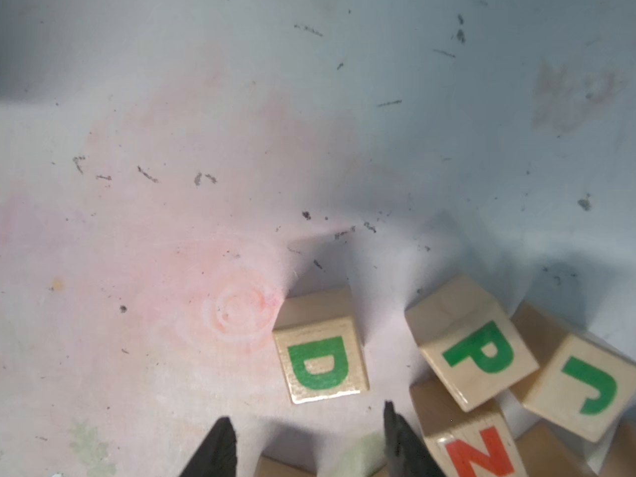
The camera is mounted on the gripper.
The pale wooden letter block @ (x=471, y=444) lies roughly 7 centimeters from the fingertips.
